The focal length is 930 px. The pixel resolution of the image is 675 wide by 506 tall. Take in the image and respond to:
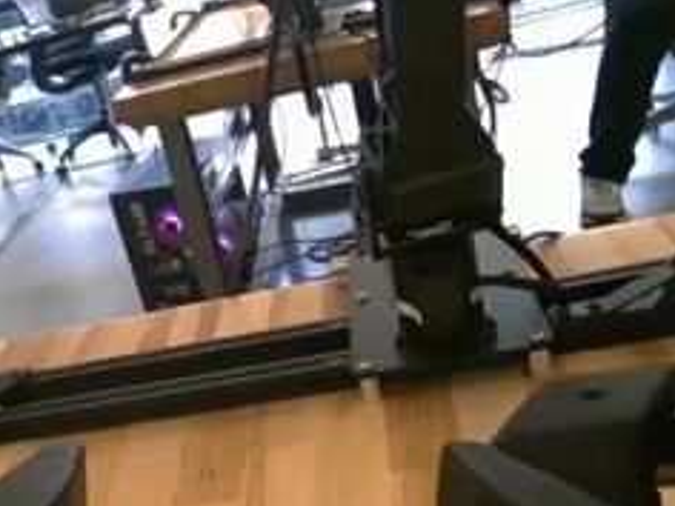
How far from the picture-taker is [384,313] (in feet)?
2.16

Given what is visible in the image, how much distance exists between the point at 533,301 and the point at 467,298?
0.164 ft

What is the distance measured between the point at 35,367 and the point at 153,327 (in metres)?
0.10

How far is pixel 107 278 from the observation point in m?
3.22

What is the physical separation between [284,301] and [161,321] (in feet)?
0.36

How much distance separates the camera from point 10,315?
3107 millimetres

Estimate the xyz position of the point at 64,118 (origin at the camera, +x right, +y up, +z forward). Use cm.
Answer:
(-134.4, 66.4, 447.4)

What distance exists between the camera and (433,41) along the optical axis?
1.648 feet

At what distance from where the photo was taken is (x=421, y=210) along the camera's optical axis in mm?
573

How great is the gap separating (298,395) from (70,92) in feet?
13.22

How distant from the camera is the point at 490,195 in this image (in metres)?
0.58

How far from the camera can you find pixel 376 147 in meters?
0.55

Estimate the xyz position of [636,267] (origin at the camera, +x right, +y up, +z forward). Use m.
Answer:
(0.198, -0.011, 0.666)

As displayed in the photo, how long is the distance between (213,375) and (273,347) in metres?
0.05

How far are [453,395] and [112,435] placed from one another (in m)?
0.24

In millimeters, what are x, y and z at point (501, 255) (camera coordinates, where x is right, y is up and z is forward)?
(110, -3, 667)

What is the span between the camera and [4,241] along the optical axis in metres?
3.94

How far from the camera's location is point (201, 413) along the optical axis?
0.65 meters
